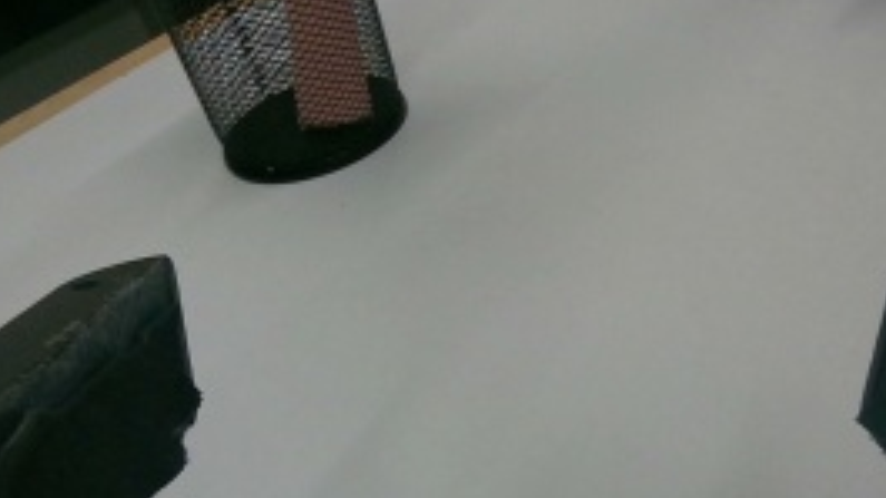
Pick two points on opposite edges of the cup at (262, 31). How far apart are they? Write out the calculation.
Actual span ≈ 7.8 cm
Edge pixels: (178, 55), (375, 0)
Span in the image = √((375 − 178)² + (55 − 0)²) = 205 px
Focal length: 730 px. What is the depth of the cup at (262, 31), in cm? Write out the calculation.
Distance from the camera = focal length × actual span / span in the image = 730 × 7.8 / 205 = 27.8 cm
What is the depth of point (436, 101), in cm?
32.2
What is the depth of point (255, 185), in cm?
30.0
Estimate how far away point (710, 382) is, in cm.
17.7
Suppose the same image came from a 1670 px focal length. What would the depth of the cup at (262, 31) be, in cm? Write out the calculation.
Distance from the camera = focal length × actual span / span in the image = 1670 × 7.8 / 205 = 63.5 cm
